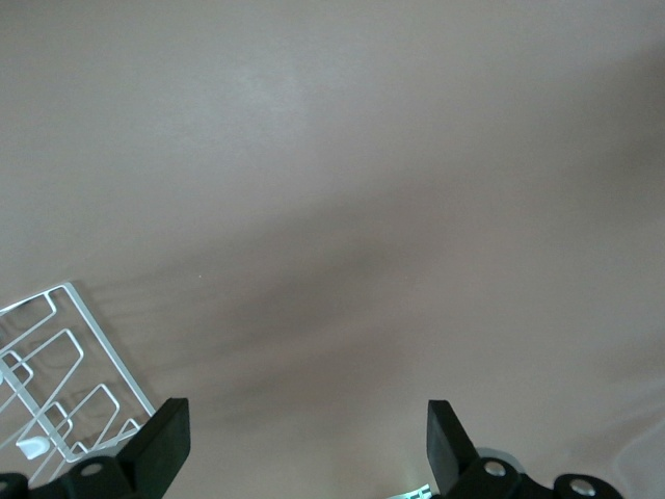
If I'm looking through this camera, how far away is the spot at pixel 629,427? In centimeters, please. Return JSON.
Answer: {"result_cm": 68.5}
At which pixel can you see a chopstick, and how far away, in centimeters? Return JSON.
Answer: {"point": null, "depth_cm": null}
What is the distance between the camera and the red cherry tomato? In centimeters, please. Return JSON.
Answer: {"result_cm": null}
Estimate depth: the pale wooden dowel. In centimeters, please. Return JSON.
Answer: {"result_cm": null}
